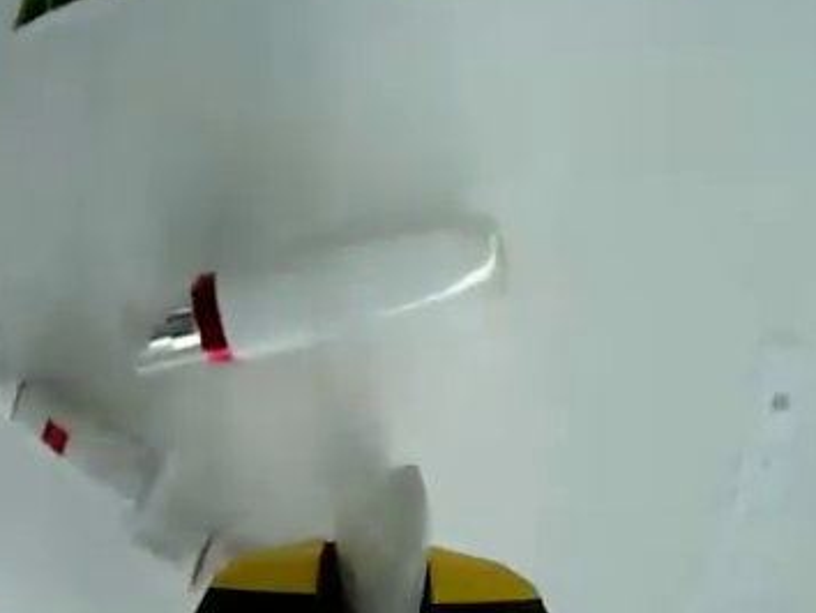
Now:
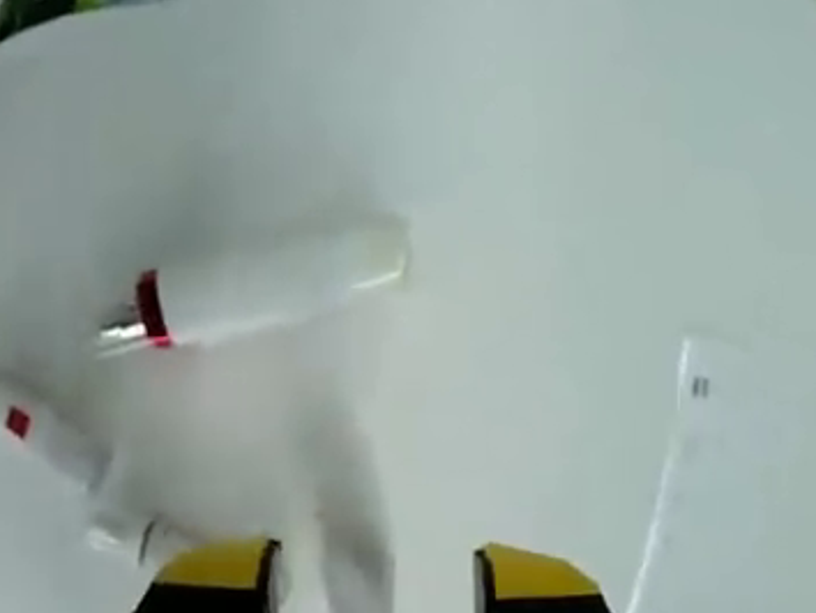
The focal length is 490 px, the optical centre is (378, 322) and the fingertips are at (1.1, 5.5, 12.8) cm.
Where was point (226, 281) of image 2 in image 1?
[292, 287]
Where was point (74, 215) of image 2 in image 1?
[116, 210]
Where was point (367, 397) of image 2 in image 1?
[439, 410]
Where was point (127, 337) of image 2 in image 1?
[179, 348]
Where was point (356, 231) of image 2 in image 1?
[435, 231]
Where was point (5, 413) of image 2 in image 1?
[41, 426]
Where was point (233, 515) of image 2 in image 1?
[291, 532]
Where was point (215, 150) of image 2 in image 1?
[274, 139]
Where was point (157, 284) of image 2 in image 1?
[216, 290]
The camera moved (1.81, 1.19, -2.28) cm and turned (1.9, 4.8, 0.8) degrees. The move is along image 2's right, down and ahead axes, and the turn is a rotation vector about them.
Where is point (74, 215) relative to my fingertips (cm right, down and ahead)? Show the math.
Same point in image 1: (116, 210)
Lens distortion: too large to triangulate
Depth ~ 23.7 cm
Right of the camera ~ -17.4 cm
Down from the camera ~ -6.2 cm
From the fingertips = (right, down, depth) - fingertips = (-17.4, -6.2, 23.7) - (1.1, 5.5, 12.8) = (-18.5, -11.7, 10.9) cm
Between the fingers? no
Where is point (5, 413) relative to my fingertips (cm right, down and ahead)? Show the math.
Same point in image 1: (41, 426)
Lens distortion: large, but it has little effect on this depth
Without the rotation = (41, 426) rotated by (-1.9, -4.8, -0.8) degrees = (-25, 456)
Parallax in y = 456 - 413 = 43 px
Pixels from centre = 456 - 322 = 134 px
Depth = (focal length * move down - pixels from centre * move ahead) / parallax = (490 * 1.19 - 134 * (-2.28)) / 43 = (583.1 - (-305.52)) / 43 = 888.62 / 43 = 20.7 cm
Right of the camera ~ -20.4 cm
Down from the camera ~ 5.0 cm
From the fingertips = (right, down, depth) - fingertips = (-20.4, 5.0, 20.7) - (1.1, 5.5, 12.8) = (-21.5, -0.5, 7.9) cm
Between the fingers? no
